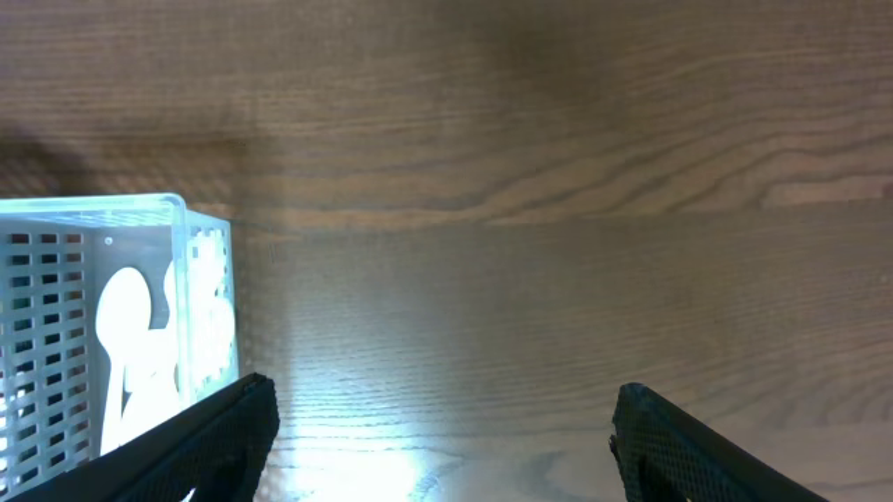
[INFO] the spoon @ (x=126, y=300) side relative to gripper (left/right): left
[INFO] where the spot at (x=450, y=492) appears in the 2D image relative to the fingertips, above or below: below
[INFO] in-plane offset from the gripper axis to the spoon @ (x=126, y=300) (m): left 0.236 / down 0.102
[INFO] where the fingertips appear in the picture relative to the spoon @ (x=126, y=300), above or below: below
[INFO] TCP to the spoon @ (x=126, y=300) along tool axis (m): 0.213
